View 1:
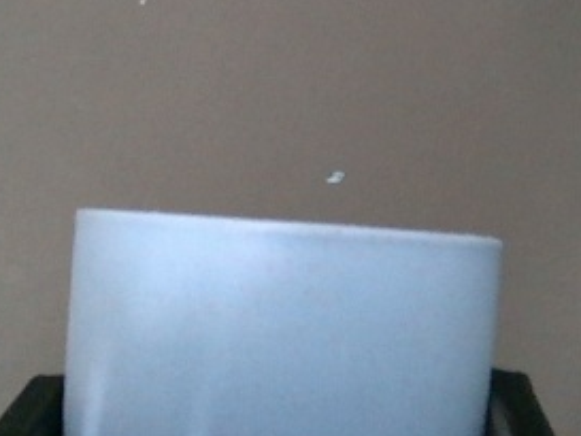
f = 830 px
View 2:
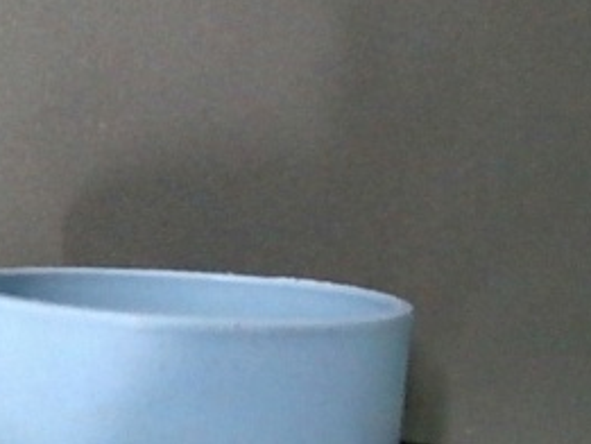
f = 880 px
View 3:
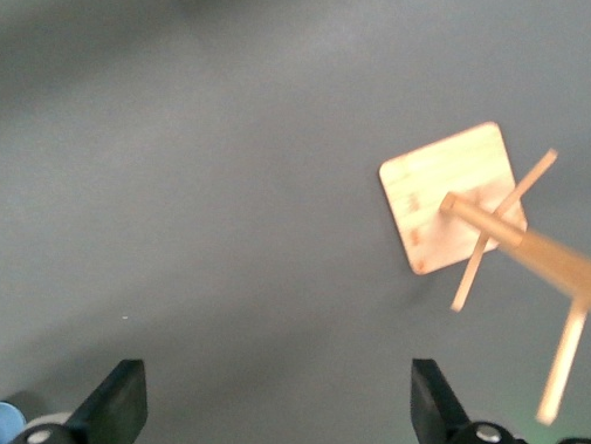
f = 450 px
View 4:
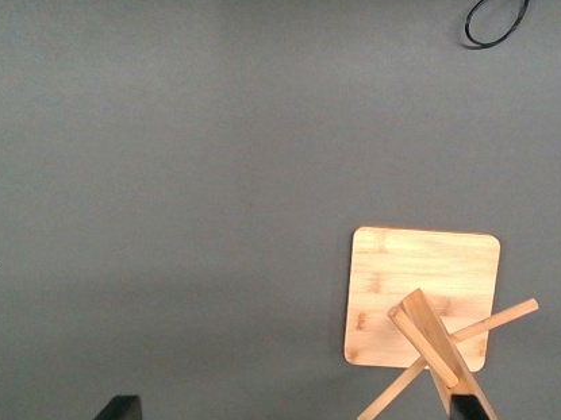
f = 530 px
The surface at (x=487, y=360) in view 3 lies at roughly 64.7 cm from the camera.
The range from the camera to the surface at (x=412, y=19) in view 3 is 54.5 cm.
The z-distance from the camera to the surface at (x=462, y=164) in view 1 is 51.8 cm.
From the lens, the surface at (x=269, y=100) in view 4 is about 55.8 cm away.
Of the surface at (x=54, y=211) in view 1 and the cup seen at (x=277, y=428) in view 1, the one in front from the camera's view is the cup seen at (x=277, y=428) in view 1.
